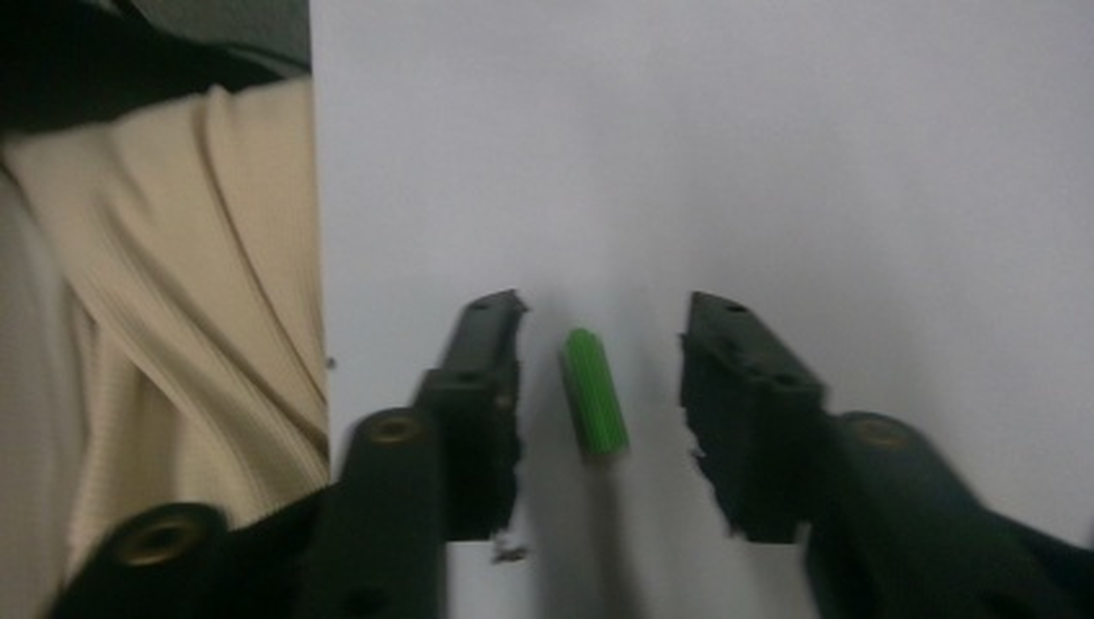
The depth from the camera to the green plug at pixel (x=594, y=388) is 115 mm.
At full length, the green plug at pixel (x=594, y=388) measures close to 27 mm.
